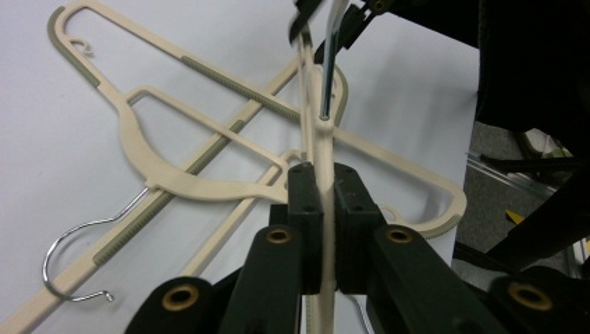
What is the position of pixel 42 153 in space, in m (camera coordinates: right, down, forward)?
(-0.182, -0.010, 0.215)

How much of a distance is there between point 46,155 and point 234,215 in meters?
0.142

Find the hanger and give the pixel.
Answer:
(322, 149)

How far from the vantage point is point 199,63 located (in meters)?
0.291

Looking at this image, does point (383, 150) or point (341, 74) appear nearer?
point (383, 150)

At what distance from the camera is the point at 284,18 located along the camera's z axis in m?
0.368

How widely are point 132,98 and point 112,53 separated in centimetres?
6.4

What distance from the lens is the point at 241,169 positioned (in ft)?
0.788

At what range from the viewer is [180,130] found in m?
0.249

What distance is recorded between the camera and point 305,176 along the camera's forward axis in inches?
4.04

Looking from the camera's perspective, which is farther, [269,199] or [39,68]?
[39,68]

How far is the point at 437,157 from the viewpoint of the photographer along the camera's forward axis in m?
0.292

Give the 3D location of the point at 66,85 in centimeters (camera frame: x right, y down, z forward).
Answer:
(-19.3, -6.9, 25.2)

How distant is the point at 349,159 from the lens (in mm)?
268

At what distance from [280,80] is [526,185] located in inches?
48.01

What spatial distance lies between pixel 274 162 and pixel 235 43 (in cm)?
15.8

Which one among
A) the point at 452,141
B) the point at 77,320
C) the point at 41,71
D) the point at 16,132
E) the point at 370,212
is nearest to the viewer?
the point at 370,212

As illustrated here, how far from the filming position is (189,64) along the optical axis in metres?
0.290
